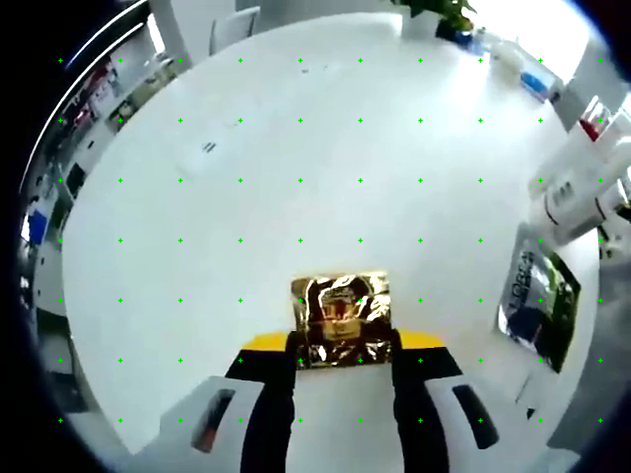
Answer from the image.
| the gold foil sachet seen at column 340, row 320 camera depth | 0.122 metres. |
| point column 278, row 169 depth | 0.179 metres. |
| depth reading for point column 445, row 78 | 0.263 metres. |
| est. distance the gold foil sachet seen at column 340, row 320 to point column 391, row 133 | 0.187 metres. |
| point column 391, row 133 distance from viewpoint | 0.194 metres. |
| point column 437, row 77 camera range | 0.261 metres. |
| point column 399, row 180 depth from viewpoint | 0.172 metres. |
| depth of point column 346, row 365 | 0.116 metres. |
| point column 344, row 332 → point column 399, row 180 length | 0.131 metres. |
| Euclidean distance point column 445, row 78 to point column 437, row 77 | 0.021 metres. |
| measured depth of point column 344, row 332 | 0.120 metres. |
